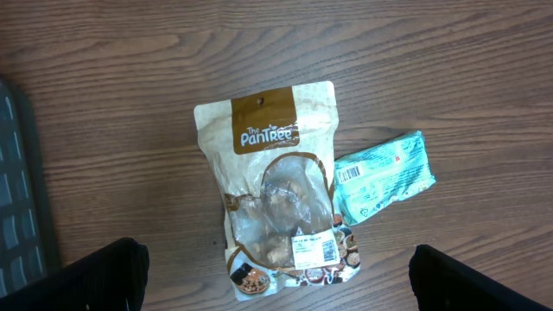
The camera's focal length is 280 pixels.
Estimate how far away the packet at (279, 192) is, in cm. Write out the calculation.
Physical size ≈ 21.4 cm
Endpoints: (261, 92), (297, 285)
Size in the image = sqrt((297 - 261)^2 + (285 - 92)^2) = 196 px
Depth = focal length * physical size / size in the image = 280 * 21.4 / 196 = 30.6 cm
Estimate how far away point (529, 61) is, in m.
0.35
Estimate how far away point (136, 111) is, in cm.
30.8
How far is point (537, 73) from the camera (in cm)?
35.8
